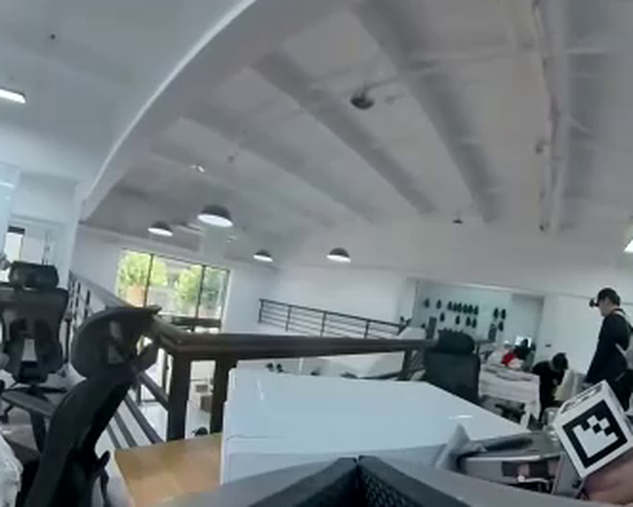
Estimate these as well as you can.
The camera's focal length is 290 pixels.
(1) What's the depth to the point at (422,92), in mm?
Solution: Around 2805 mm.
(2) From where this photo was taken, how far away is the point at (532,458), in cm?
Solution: The depth is 20.5 cm.
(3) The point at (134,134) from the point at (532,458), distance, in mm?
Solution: About 2696 mm apart.
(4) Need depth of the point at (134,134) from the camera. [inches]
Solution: About 80.2 in from the camera.
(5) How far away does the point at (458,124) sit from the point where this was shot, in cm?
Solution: About 322.9 cm from the camera.
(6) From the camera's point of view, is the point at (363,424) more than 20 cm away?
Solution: Yes.
